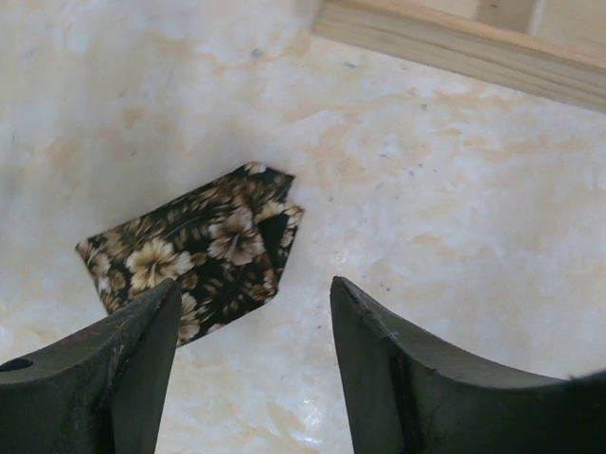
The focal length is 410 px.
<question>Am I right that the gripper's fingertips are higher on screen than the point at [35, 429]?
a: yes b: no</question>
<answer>a</answer>
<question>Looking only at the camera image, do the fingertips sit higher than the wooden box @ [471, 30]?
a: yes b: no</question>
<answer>b</answer>
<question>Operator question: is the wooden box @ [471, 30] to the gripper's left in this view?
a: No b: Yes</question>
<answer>a</answer>
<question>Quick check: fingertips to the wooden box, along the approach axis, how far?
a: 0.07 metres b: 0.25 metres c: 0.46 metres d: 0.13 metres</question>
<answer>d</answer>
